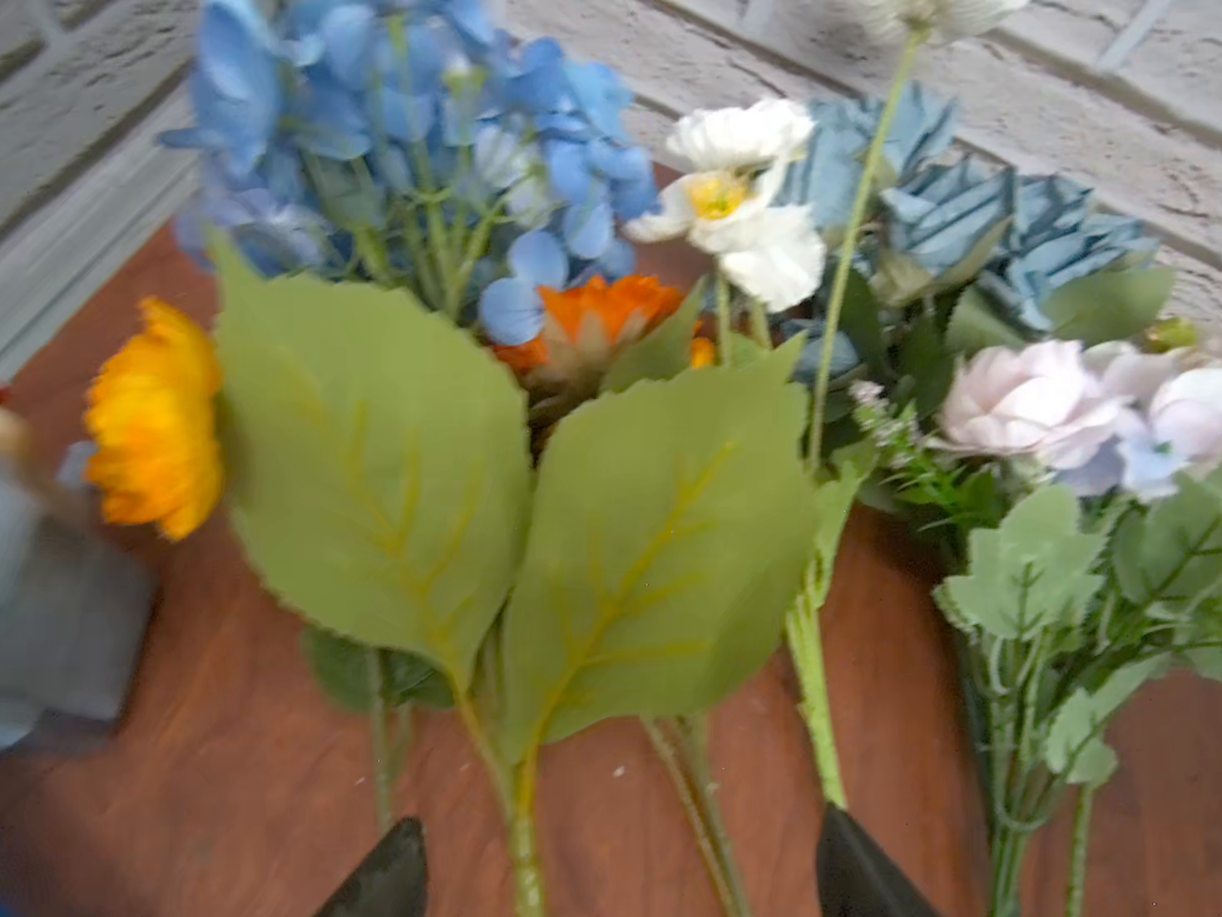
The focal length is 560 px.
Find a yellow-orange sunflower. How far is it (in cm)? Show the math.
Position in the image: (155, 418)
Endpoints: (154, 298), (154, 526)
Size in pixels = 526 − 298 = 228 px
Physical size ≈ 6.2 cm
Distance from the camera = focal length × physical size ÷ size in pixels = 560 × 6.2 ÷ 228 = 15.2 cm
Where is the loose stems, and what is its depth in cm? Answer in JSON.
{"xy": [527, 864], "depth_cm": 17.2}
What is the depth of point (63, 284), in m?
0.29
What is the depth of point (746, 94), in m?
0.34
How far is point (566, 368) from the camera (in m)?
0.21
